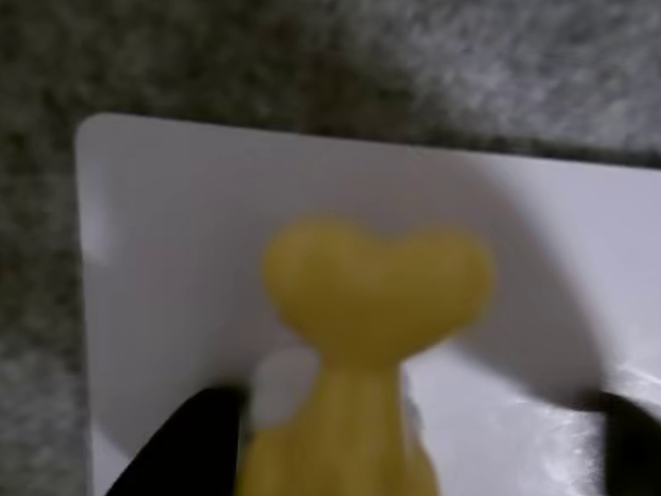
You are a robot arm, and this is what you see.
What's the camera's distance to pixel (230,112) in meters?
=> 0.085
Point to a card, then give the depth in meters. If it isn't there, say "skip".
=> (165,259), 0.093 metres
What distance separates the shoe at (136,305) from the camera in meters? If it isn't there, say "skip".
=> skip
